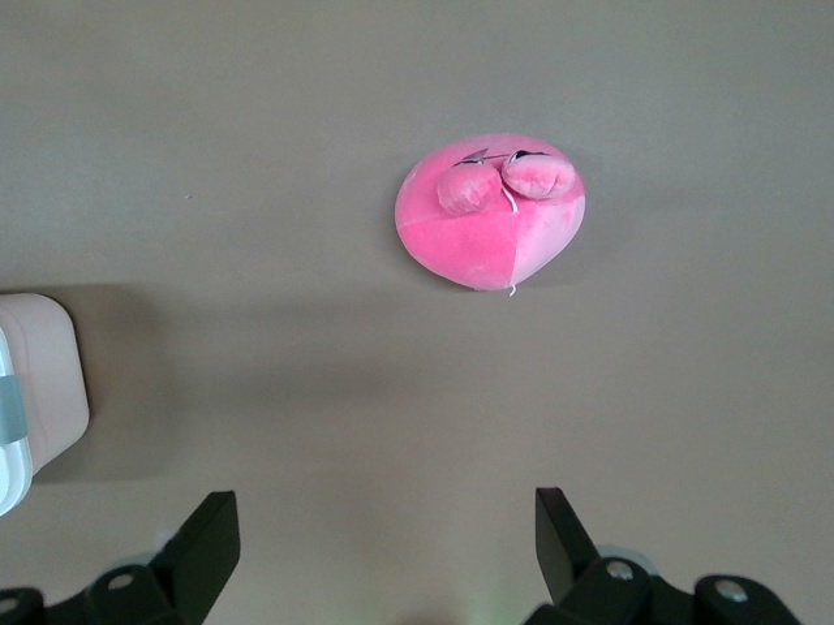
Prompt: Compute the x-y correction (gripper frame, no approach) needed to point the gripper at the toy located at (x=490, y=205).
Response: 7.4 cm to the right, then 12.1 cm up

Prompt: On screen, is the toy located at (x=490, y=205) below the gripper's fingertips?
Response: no

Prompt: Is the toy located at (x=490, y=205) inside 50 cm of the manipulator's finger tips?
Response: yes

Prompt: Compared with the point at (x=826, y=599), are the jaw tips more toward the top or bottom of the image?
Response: top

